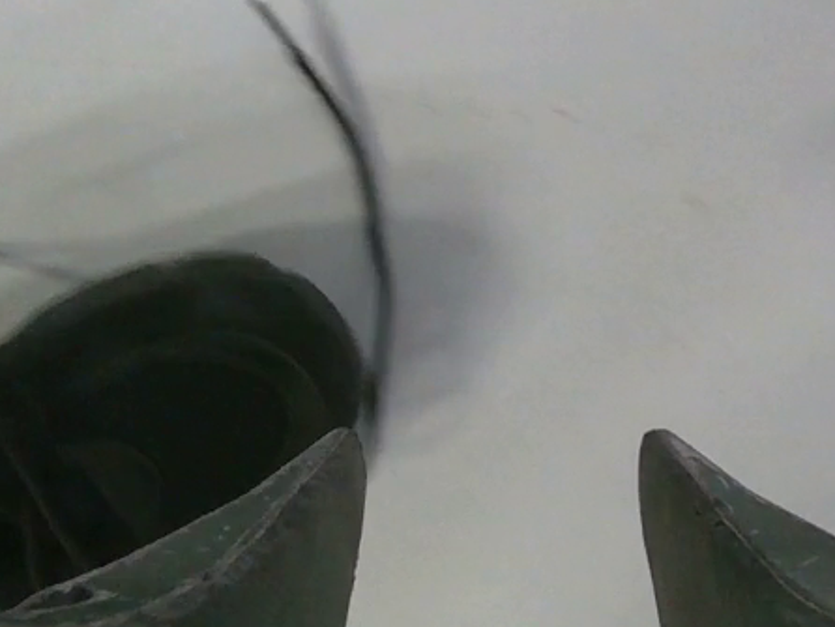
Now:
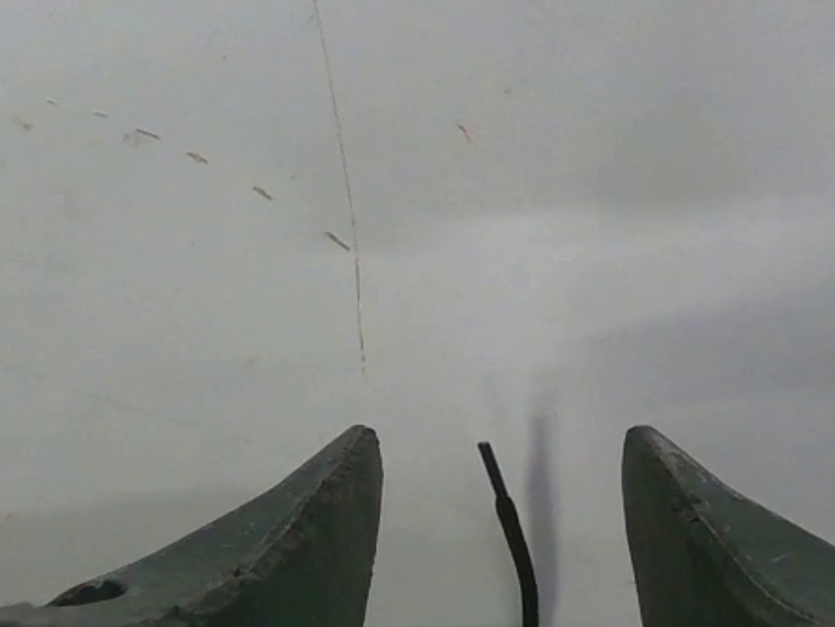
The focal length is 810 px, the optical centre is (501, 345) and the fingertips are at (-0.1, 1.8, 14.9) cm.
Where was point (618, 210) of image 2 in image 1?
out of view
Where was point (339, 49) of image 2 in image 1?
out of view
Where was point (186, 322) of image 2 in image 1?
out of view
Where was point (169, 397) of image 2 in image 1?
[38, 45]
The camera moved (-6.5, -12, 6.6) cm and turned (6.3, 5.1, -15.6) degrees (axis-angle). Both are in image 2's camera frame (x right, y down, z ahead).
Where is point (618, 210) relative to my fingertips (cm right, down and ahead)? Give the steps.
Match in image 1: out of view, so can't triangulate
Depth: about 19.1 cm
Right of the camera = (x - centre x) * depth / focal length = (618 - 501) * 19.1 / 810 = 2.8 cm
Down from the camera = (y - centre y) * depth / focal length = (210 - 345) * 19.1 / 810 = -3.2 cm
From the fingertips = (right, down, depth) - fingertips = (2.8, -3.2, 19.1) - (-0.1, 1.8, 14.9) = (2.9, -5.0, 4.2) cm
Between the fingers? no
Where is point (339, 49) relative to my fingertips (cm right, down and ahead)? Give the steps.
Match in image 1: out of view, so can't triangulate
Depth: about 17.5 cm
Right of the camera = (x - centre x) * depth / focal length = (339 - 501) * 17.5 / 810 = -3.5 cm
Down from the camera = (y - centre y) * depth / focal length = (49 - 345) * 17.5 / 810 = -6.4 cm
From the fingertips = (right, down, depth) - fingertips = (-3.5, -6.4, 17.5) - (-0.1, 1.8, 14.9) = (-3.4, -8.2, 2.6) cm
Between the fingers? no
